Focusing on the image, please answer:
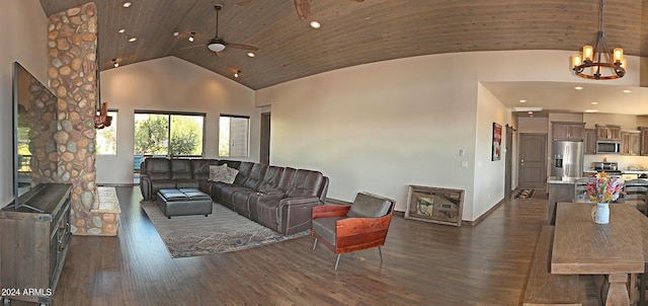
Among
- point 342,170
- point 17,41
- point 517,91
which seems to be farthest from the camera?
point 342,170

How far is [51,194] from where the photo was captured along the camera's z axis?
4.10m

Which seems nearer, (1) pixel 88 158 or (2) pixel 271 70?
(1) pixel 88 158

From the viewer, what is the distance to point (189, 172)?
31.0 ft

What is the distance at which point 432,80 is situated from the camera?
23.5ft

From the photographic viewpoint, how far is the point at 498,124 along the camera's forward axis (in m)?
8.73

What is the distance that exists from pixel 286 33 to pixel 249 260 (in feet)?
15.4

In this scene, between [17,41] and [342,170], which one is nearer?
[17,41]

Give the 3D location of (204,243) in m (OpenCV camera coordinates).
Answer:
(-1.57, 1.18, 5.16)

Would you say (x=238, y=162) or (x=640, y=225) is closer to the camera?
(x=640, y=225)

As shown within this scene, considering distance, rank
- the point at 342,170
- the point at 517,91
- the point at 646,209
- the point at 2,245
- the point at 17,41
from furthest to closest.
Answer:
the point at 342,170 > the point at 517,91 > the point at 646,209 > the point at 17,41 > the point at 2,245

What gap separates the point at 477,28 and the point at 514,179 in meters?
8.02

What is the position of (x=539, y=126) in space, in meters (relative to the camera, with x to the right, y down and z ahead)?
(6.85, -0.85, 12.61)

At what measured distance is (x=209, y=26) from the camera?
7.99 metres

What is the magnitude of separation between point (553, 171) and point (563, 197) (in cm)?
586

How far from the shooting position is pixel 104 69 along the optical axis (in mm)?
10656

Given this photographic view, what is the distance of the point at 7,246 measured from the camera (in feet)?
9.54

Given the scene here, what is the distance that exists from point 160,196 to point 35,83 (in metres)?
3.77

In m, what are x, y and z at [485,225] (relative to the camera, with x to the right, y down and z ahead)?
(2.81, 1.26, 6.89)

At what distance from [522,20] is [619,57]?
1.26 metres

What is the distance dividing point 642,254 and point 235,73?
10.5 metres

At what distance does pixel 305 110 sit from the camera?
10.1 metres

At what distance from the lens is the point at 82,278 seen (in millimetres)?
3834
